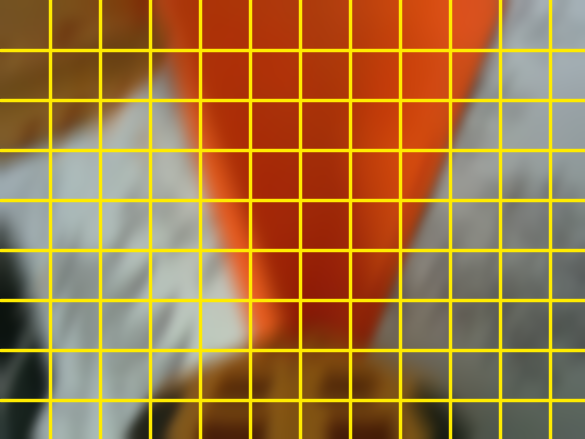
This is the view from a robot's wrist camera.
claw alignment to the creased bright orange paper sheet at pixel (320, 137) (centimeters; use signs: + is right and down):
[0.6, -5.2]
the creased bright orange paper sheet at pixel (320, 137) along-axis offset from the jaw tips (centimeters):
1.4
